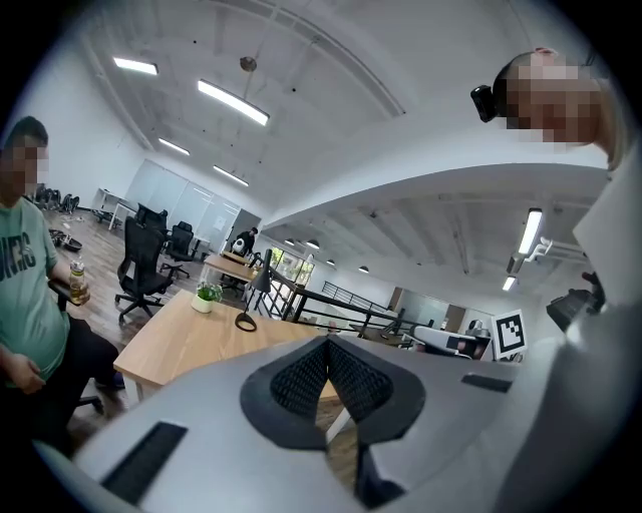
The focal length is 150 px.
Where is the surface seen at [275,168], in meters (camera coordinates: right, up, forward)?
(-1.442, 2.737, 4.116)

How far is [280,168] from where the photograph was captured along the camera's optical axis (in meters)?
4.041

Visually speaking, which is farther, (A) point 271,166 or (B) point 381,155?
(A) point 271,166

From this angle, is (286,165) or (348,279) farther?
(348,279)

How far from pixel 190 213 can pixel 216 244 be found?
4.608 feet

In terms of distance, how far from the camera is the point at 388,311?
6.151m

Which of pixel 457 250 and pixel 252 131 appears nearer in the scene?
pixel 252 131

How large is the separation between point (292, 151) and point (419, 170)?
329.5cm

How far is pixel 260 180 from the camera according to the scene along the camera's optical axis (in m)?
4.866

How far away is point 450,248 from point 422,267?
6.623ft

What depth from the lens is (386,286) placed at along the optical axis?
6637mm

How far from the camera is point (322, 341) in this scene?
9.8 centimetres

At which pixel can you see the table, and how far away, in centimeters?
(191, 341), 47.9 centimeters

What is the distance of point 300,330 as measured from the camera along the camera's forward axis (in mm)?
1186

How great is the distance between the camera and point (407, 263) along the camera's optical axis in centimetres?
588.4

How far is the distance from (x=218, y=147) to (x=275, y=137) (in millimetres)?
2753

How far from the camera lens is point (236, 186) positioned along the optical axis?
4.659 metres

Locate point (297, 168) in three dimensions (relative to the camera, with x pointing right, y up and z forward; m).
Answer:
(-0.693, 2.463, 3.774)
